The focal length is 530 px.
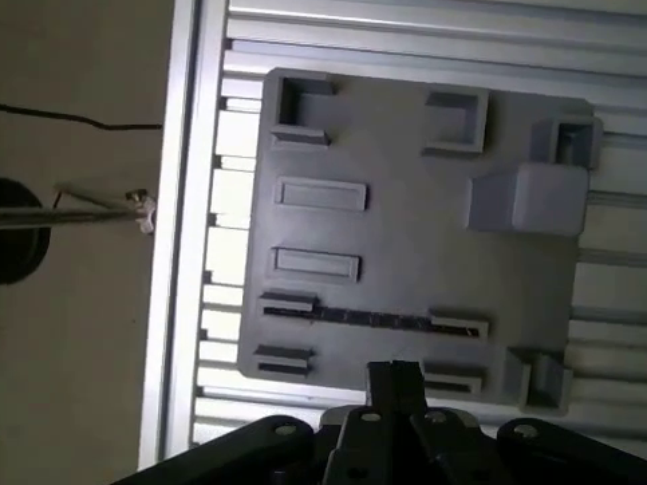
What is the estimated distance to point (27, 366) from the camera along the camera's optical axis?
4.006 ft

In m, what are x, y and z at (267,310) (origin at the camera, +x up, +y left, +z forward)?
(-0.043, 0.035, 0.338)

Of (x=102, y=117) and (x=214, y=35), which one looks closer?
(x=214, y=35)

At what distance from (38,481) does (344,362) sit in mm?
1198

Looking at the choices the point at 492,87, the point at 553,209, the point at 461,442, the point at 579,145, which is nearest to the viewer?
the point at 461,442

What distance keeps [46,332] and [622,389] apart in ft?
3.928

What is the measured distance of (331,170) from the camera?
13.64 inches

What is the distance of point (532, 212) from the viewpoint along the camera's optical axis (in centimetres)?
20.7

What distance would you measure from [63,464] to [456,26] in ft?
4.218

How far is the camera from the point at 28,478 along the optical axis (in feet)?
4.057

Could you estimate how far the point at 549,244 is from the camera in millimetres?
342

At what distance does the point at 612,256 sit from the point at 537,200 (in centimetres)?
18.0

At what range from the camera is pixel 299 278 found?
1.146ft

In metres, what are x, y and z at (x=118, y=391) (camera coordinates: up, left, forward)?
(-0.333, 0.456, 1.203)

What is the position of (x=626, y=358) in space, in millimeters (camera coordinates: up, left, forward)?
(-79, -205, 347)

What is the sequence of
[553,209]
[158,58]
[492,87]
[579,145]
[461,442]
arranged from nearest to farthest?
1. [461,442]
2. [553,209]
3. [579,145]
4. [492,87]
5. [158,58]

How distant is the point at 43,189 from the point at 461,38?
1112 mm

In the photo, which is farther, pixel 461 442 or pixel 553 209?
pixel 553 209

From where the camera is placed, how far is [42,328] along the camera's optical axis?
1212 mm

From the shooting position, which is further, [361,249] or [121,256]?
[121,256]

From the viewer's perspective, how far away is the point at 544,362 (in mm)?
333

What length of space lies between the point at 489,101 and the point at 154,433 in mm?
320

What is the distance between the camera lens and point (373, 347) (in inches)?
13.83
